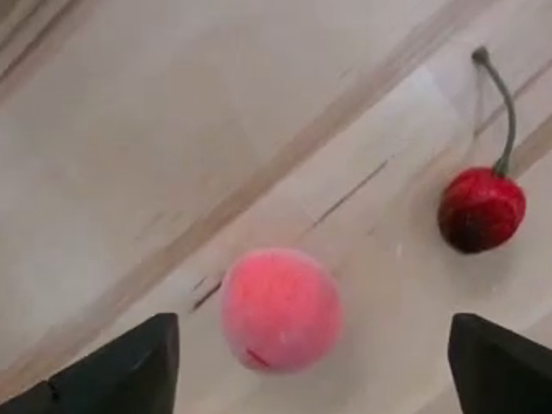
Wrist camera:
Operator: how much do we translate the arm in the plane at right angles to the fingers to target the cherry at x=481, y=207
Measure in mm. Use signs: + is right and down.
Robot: (43, -18)
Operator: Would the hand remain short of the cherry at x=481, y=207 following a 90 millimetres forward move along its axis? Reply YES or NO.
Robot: NO
